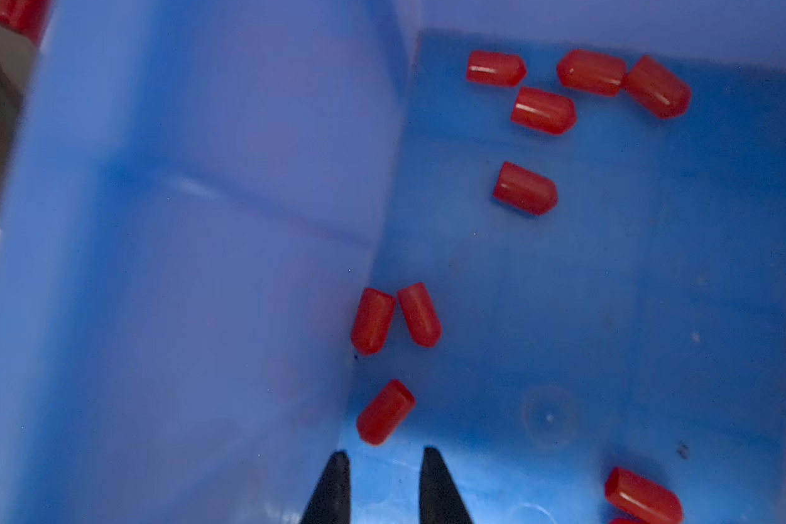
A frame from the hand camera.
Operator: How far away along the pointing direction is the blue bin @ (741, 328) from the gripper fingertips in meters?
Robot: 0.037 m
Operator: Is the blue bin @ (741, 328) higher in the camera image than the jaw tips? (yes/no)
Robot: Yes
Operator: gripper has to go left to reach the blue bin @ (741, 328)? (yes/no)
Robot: No
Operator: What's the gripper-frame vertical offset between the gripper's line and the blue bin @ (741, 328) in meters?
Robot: 0.008 m up
